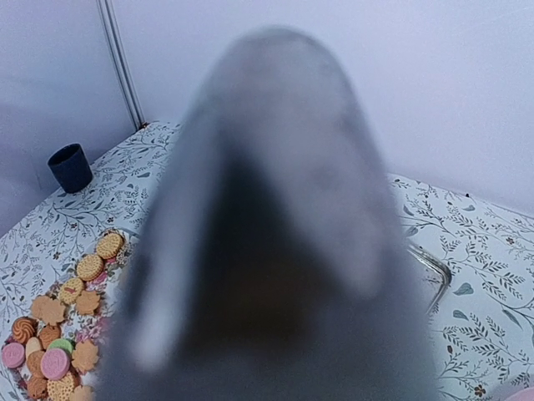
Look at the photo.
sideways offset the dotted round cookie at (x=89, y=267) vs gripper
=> 274 mm left
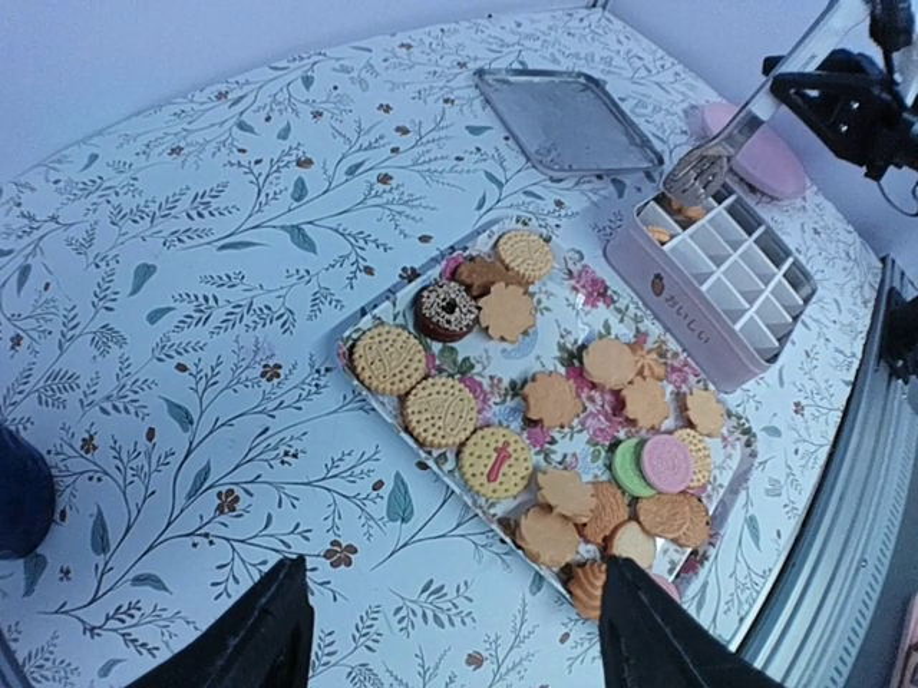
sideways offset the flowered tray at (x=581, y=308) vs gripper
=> 102 mm right
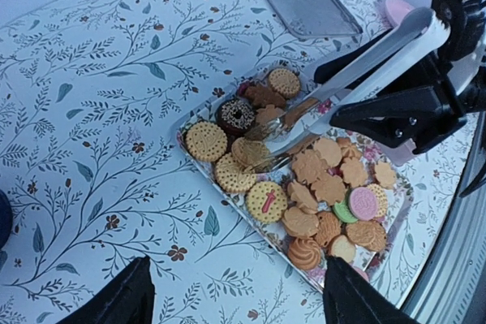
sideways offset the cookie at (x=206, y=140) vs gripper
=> 37 mm left
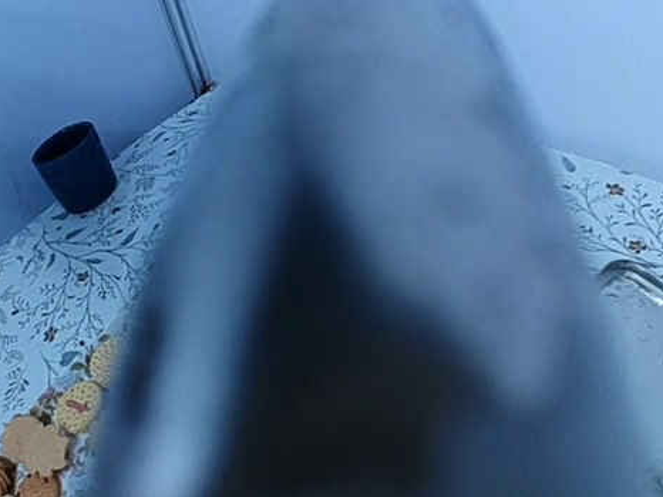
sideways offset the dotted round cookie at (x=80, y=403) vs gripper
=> 224 mm left
